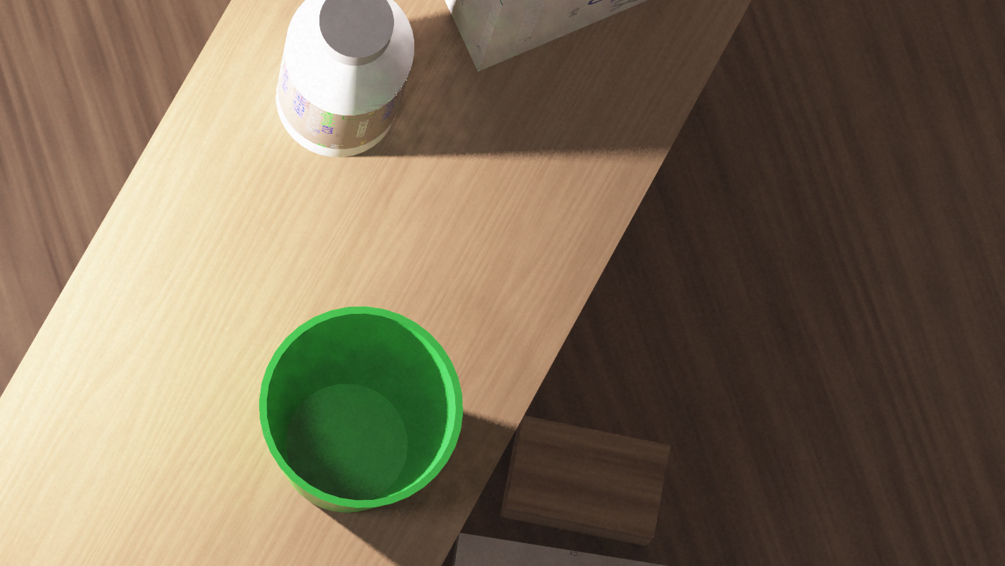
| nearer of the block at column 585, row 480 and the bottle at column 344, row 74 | bottle |
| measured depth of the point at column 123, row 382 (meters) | 1.80 |
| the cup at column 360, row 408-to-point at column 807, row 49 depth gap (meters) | 0.53 |
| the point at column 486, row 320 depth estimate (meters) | 1.82 |
